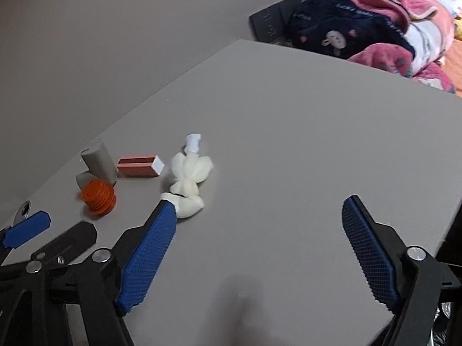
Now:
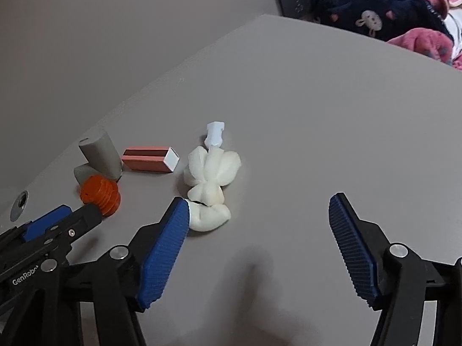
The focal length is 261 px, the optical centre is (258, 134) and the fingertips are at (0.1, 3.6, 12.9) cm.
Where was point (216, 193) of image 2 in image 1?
[192, 187]
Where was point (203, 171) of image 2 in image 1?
[182, 170]
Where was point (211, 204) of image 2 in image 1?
[188, 195]
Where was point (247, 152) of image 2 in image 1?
[222, 158]
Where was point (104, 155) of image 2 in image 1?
[102, 163]
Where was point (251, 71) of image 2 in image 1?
[226, 91]
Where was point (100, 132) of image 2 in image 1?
[98, 144]
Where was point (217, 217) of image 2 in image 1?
[192, 205]
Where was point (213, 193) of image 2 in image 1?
[189, 187]
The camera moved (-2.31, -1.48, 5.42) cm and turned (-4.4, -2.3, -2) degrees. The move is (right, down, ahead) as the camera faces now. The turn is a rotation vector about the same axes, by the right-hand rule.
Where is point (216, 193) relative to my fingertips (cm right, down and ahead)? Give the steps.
In image 1: (192, 187)
Lens distortion: small
With the camera's turn undone = (192, 187) rotated by (4.4, 2.3, 2) degrees = (202, 164)
Shift in y = 164 - 193 = -29 px
Pixels from centre = 164 - 134 = 30 px
Depth = (focal length * move down - pixels from centre * move ahead) / shift = (261 * (-1.48) - 30 * 5.42) / (-29) = (-386.28 - 162.6) / (-29) = -548.88 / (-29) = 18.9 cm
Right of the camera = (x - centre x) * depth / focal length = (216 - 258) * 18.9 / 261 = -3.0 cm
Down from the camera = (y - centre y) * depth / focal length = (193 - 134) * 18.9 / 261 = 4.3 cm
Offset = (right, down, depth) - fingertips = (-3.0, 4.3, 18.9) - (0.1, 3.6, 12.9) = (-3.1, 0.7, 6.0) cm
Between the fingers? no
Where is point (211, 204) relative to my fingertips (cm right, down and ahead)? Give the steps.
In image 1: (188, 195)
Lens distortion: small
With the camera's turn undone = (188, 195) rotated by (4.4, 2.3, 2) degrees = (198, 171)
Shift in y = 171 - 204 = -33 px
Pixels from centre = 171 - 134 = 37 px
Depth = (focal length * move down - pixels from centre * move ahead) / shift = (261 * (-1.48) - 37 * 5.42) / (-33) = (-386.28 - 200.54) / (-33) = -586.82 / (-33) = 17.8 cm
Right of the camera ~ -3.3 cm
Down from the camera ~ 4.9 cm
Offset = (right, down, depth) - fingertips = (-3.3, 4.9, 17.8) - (0.1, 3.6, 12.9) = (-3.4, 1.3, 4.9) cm
Between the fingers? no
